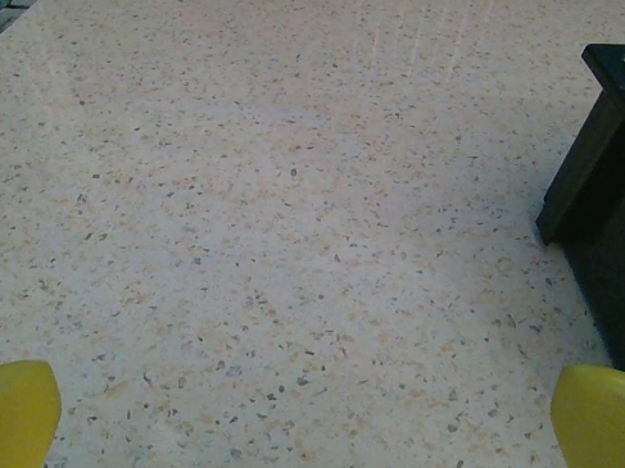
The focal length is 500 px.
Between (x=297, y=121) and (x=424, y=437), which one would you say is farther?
(x=297, y=121)

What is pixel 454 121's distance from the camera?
0.940 feet

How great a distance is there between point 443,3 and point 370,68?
0.12 meters

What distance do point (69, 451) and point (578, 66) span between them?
0.36 meters

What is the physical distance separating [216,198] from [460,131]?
0.464ft

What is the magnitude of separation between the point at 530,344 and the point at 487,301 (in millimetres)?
22

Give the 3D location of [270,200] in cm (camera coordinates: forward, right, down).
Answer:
(24.0, -2.0, -1.6)

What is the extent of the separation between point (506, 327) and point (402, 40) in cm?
22.5

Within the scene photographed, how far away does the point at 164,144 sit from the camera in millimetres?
264

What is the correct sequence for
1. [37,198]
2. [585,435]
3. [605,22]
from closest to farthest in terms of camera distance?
[585,435]
[37,198]
[605,22]

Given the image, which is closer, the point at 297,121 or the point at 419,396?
the point at 419,396

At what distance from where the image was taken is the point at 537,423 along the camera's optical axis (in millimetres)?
176

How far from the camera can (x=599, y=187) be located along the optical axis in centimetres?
18.7

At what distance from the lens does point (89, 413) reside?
17.1 cm

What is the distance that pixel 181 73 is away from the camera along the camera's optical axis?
1.013 feet

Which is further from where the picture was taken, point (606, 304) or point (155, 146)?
point (155, 146)

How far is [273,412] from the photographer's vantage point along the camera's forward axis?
17.5cm

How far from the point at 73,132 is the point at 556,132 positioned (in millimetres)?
270

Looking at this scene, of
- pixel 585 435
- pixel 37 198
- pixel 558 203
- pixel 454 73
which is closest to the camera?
pixel 585 435

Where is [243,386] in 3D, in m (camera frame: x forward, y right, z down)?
(0.180, -0.025, 0.054)

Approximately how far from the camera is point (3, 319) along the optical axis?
0.632 feet

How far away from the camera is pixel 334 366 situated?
18.7 cm

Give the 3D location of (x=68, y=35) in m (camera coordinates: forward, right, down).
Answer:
(0.335, -0.171, -0.139)
